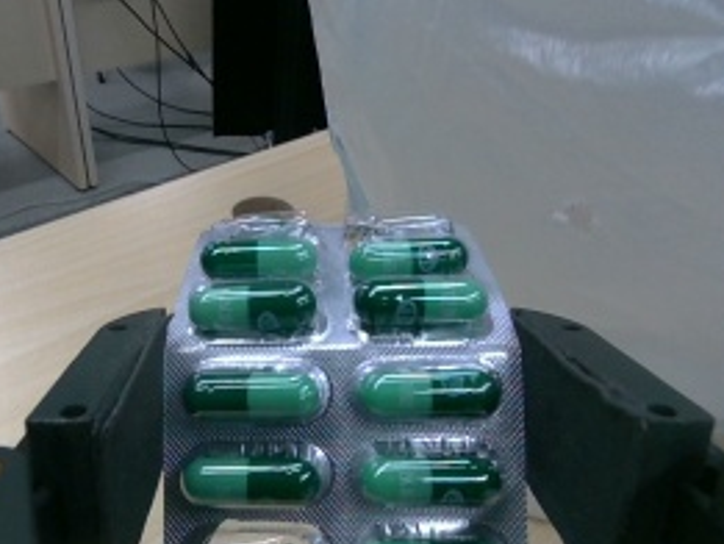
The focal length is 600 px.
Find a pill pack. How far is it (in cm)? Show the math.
Position in the image: (342, 462)
Edge pixels: (167, 412), (520, 412)
Apparent size = 520 - 167 = 353 px
True size ≈ 5.3 cm
Depth = focal length · true size / apparent size = 600 · 5.3 / 353 = 9.0 cm
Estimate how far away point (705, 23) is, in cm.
12.7
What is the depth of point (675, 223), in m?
0.153
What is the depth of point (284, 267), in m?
0.108
